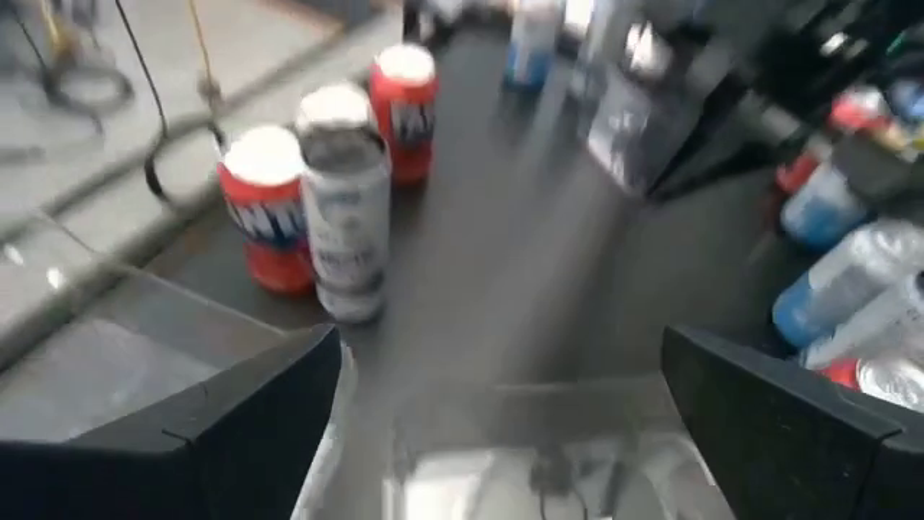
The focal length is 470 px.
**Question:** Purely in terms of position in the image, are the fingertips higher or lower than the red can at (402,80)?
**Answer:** Lower

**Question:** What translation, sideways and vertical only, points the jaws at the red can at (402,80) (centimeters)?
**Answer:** Left 6.9 centimeters, then up 6.8 centimeters

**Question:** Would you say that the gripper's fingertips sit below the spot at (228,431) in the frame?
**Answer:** No

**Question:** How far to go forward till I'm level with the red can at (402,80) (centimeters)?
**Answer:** 35.3 centimeters

